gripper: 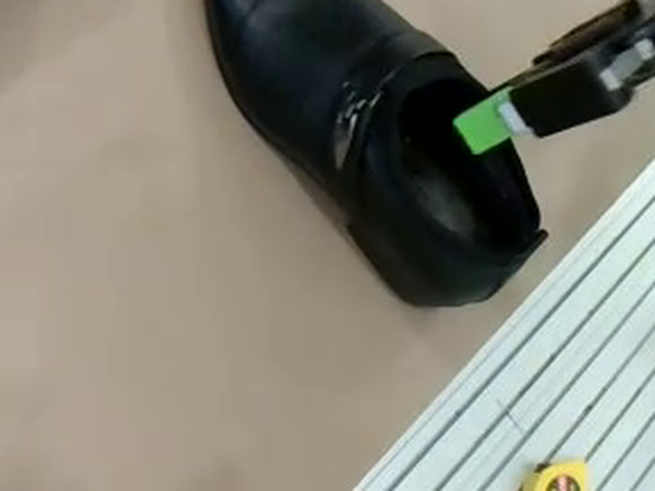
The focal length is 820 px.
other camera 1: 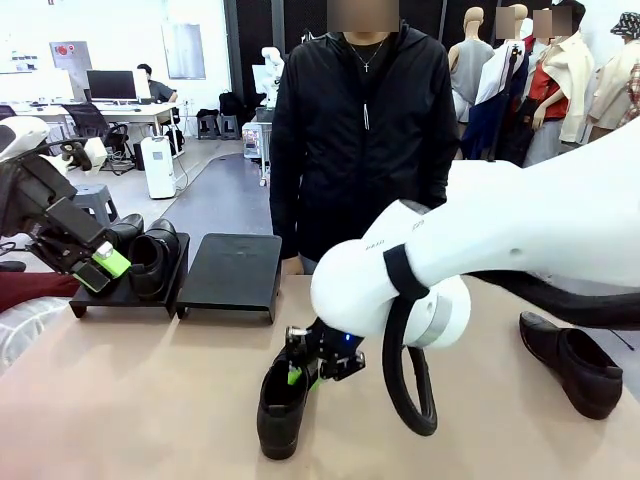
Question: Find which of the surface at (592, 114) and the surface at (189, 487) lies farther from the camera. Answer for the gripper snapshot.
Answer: the surface at (189, 487)

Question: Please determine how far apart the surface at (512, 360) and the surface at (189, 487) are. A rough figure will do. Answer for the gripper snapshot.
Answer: 34 centimetres

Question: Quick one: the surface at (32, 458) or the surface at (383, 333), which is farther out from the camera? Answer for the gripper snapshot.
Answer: the surface at (383, 333)

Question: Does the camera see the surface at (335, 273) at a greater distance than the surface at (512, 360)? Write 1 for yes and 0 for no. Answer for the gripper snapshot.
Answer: 0

